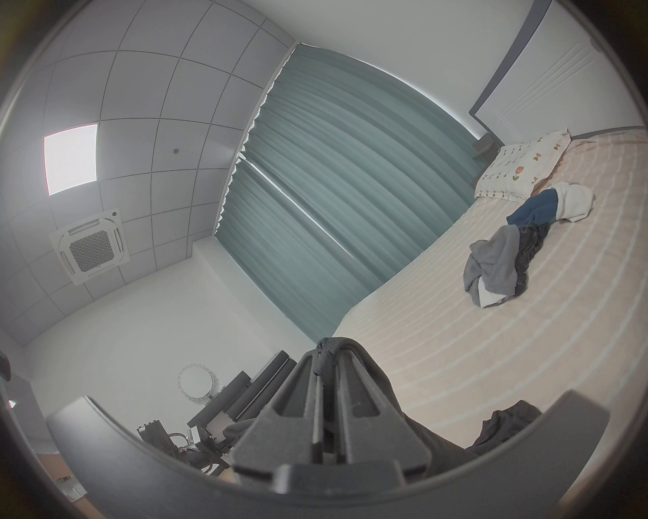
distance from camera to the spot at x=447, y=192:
1.3m.
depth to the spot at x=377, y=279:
1.9m.
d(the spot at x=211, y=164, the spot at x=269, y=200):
1.0m.
